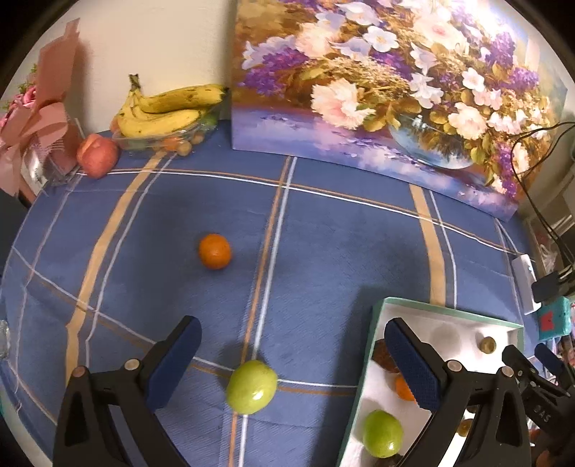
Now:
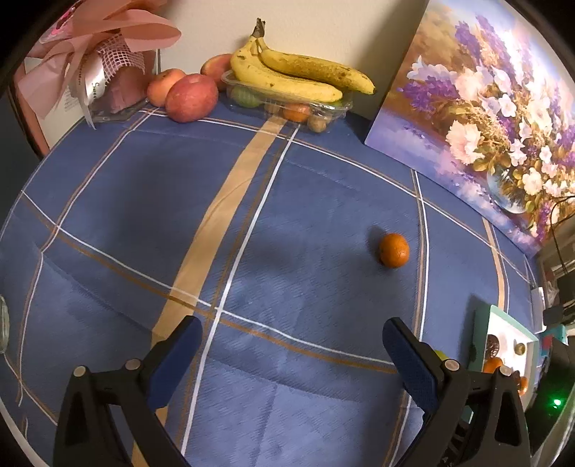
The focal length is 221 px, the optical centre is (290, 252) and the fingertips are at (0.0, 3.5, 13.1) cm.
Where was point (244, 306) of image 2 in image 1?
[108, 308]
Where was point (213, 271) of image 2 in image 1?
[95, 286]
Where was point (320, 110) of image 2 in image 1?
[178, 136]
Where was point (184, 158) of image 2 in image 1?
[87, 211]
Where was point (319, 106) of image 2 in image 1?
[177, 133]
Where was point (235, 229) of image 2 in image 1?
[107, 257]
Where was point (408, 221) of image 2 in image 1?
[254, 215]
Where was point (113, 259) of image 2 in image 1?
[56, 286]
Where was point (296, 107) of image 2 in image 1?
[169, 139]
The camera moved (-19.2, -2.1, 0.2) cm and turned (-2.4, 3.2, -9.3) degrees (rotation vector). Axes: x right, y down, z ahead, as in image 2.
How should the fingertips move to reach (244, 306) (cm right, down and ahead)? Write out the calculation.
In image 1: (108, 308)
Lens distortion: too large to triangulate
Depth: about 17.1 cm
Right of the camera: about -3.7 cm
Down from the camera: about 4.4 cm
From the fingertips = (right, down, depth) - fingertips = (-3.7, 4.4, 17.1) - (0.0, 3.5, 13.1) = (-3.7, 0.9, 4.0) cm
Would the fingertips close on that exact spot? no
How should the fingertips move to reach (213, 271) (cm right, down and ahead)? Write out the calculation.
In image 1: (95, 286)
Lens distortion: too large to triangulate
Depth: about 17.6 cm
Right of the camera: about -6.4 cm
Down from the camera: about 1.6 cm
From the fingertips = (right, down, depth) - fingertips = (-6.4, 1.6, 17.6) - (0.0, 3.5, 13.1) = (-6.4, -1.9, 4.5) cm
Would the fingertips close on that exact spot? no
